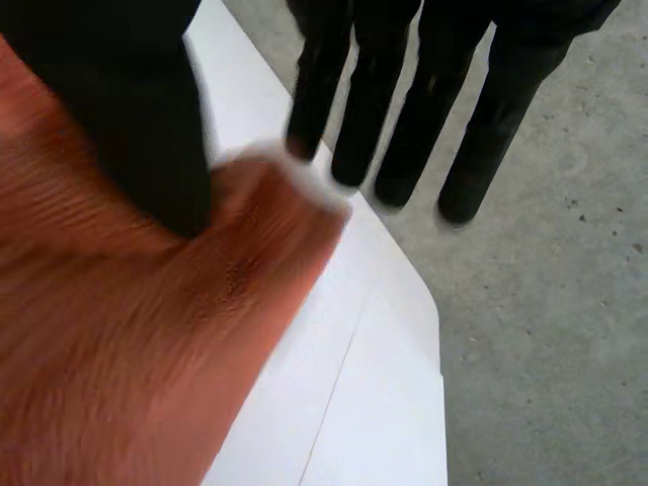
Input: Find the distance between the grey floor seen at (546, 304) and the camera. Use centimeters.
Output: It's about 53.0 centimeters away.
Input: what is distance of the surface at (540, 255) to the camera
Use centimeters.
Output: Roughly 51.2 centimeters from the viewpoint.
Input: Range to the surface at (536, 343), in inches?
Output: That's 21.7 inches.
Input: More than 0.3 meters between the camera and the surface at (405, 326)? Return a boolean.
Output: True
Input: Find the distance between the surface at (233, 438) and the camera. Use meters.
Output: Depth: 0.158 meters.
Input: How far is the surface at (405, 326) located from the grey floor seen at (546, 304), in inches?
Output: Around 10.1 inches.
